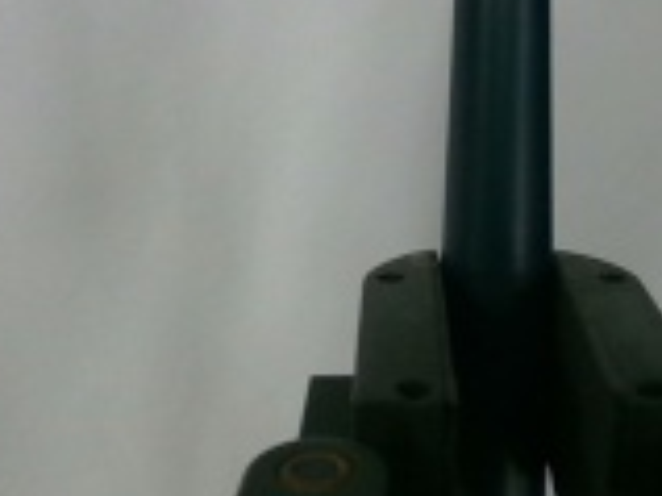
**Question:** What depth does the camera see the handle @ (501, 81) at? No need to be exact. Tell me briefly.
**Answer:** Looking through the camera, the handle @ (501, 81) is about 8 cm away.

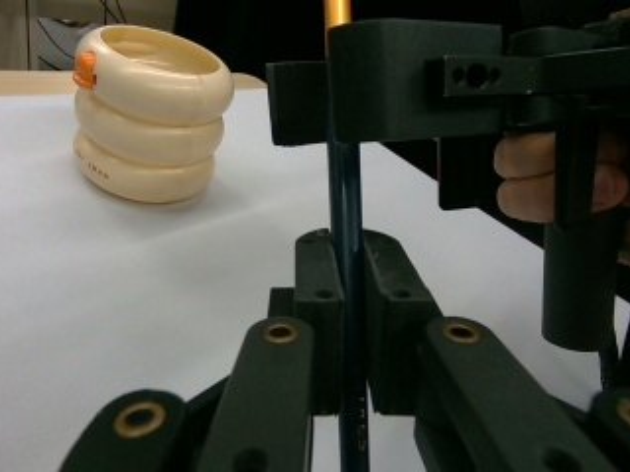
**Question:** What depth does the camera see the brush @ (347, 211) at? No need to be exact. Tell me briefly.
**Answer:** Looking through the camera, the brush @ (347, 211) is about 9 cm away.

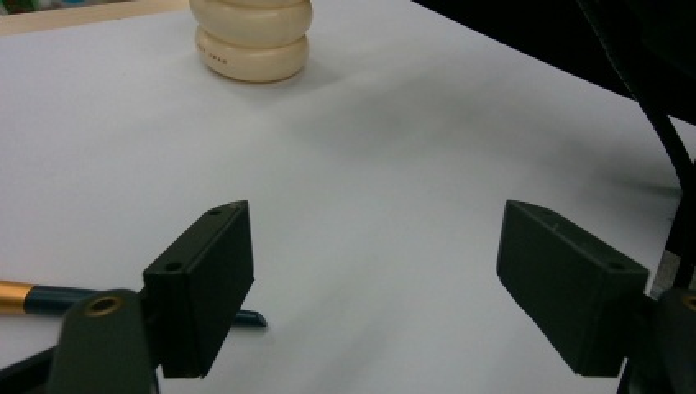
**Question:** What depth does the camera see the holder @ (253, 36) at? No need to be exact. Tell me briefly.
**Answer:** Looking through the camera, the holder @ (253, 36) is about 28 cm away.

